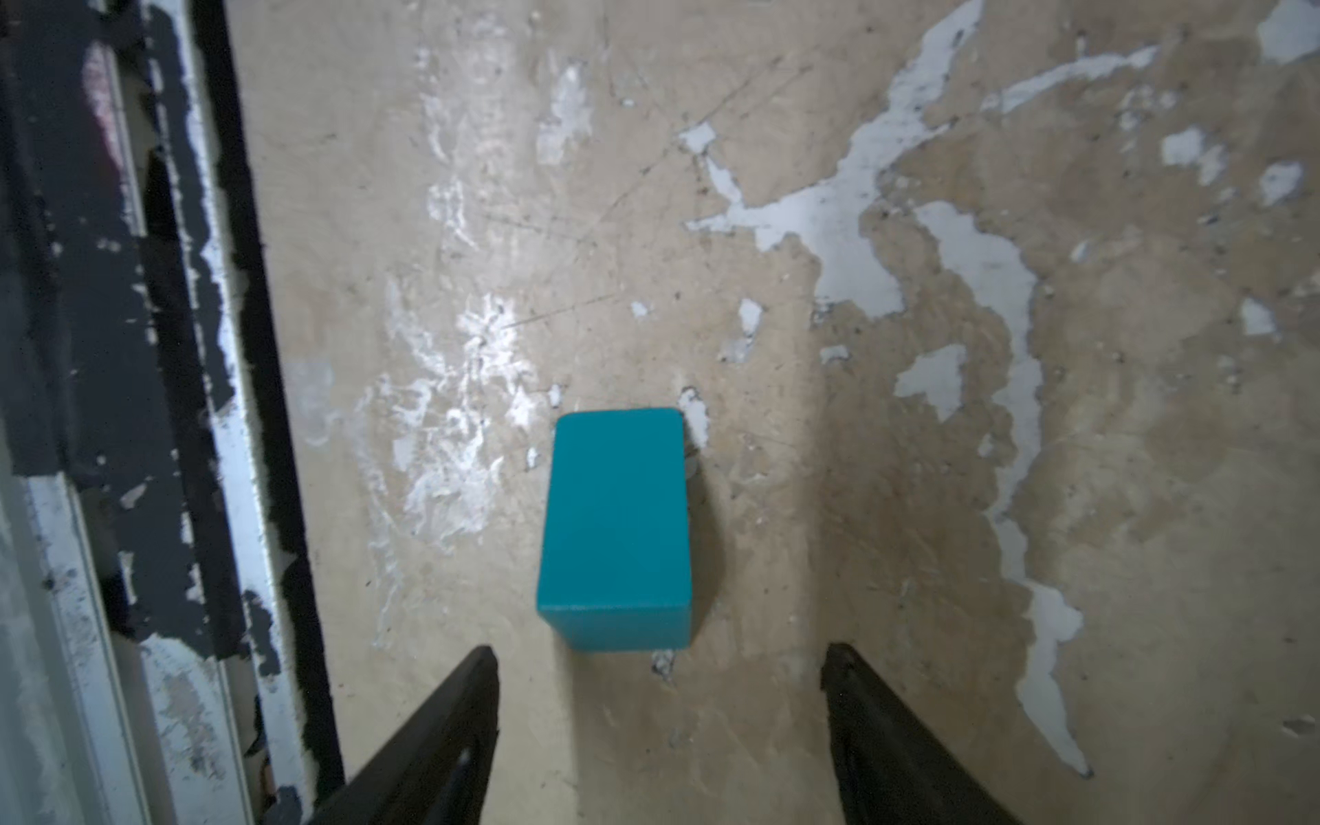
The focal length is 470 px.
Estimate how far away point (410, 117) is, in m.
0.10
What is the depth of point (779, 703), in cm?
12.1
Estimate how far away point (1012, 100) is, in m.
0.10
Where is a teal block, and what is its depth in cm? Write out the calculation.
Position in the image: (616, 559)
Endpoints: (544, 531), (687, 528)
Span in the image = √((687 − 544)² + (531 − 528)²) = 143 px
Physical span ≈ 2.8 cm
Depth = focal length × physical span ÷ span in the image = 470 × 2.8 ÷ 143 = 9.2 cm
